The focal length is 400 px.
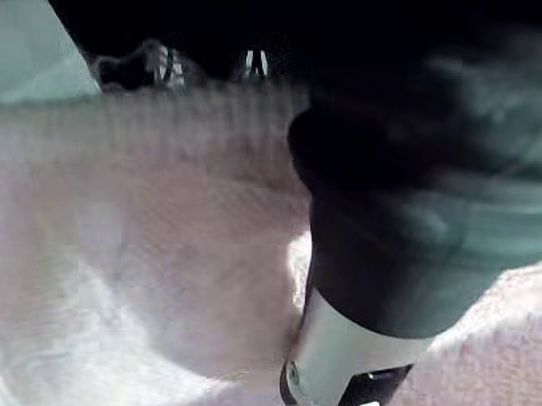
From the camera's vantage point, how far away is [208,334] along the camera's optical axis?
0.108 meters

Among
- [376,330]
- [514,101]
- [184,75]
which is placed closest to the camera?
[514,101]

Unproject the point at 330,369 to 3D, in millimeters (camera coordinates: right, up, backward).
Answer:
(12, -33, -76)

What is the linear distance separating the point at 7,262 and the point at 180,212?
0.158 ft

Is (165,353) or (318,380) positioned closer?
(318,380)

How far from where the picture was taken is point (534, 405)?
87 mm

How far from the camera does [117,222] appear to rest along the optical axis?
10.1 cm

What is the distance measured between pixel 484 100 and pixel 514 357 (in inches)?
3.16

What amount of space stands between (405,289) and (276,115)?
5.3 cm

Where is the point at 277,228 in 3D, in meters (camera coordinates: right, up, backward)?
(0.002, -0.006, -0.101)

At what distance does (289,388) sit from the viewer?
0.091 m

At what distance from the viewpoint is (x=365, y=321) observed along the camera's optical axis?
0.064 metres

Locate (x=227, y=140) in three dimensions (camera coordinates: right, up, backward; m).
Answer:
(-0.010, 0.014, -0.096)

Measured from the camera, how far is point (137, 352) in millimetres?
109

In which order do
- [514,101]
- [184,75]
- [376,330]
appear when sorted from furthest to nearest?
[184,75]
[376,330]
[514,101]

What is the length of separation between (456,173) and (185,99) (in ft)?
0.217

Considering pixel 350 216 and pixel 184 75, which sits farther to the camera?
pixel 184 75

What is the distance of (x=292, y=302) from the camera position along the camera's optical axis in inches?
4.16

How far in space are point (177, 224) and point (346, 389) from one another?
55mm

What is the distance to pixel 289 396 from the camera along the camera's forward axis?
94 mm

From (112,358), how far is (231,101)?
0.245 feet

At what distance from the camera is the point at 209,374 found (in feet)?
0.363

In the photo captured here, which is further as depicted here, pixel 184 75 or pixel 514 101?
pixel 184 75
